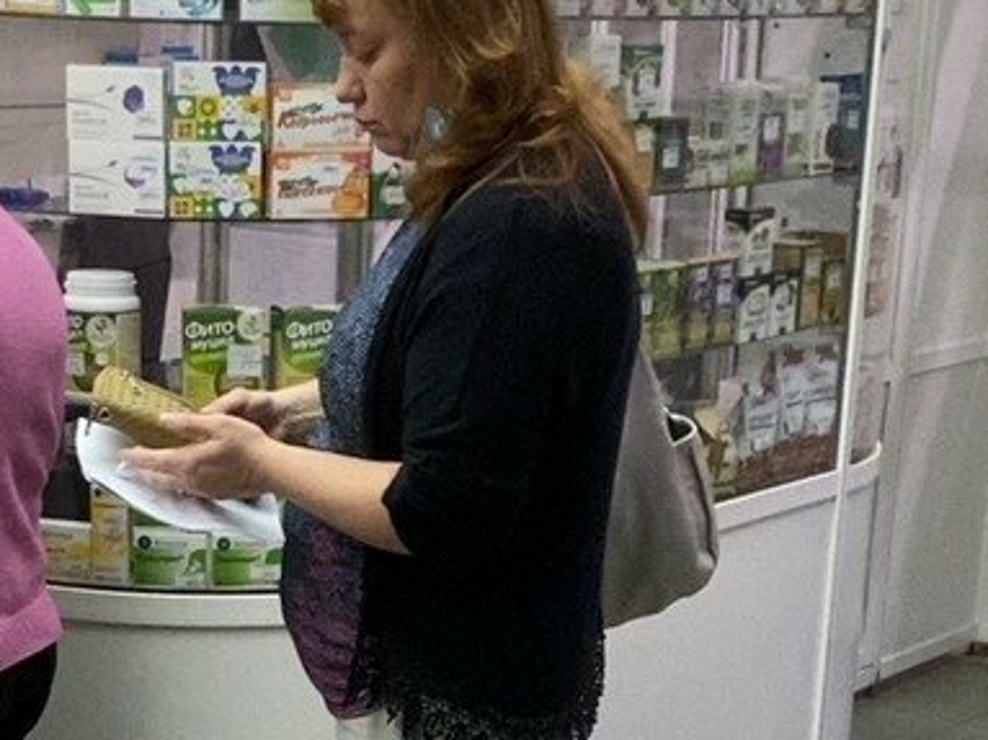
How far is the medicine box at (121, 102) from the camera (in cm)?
340.0
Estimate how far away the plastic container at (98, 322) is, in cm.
338.5
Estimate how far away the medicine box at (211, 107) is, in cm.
338.9
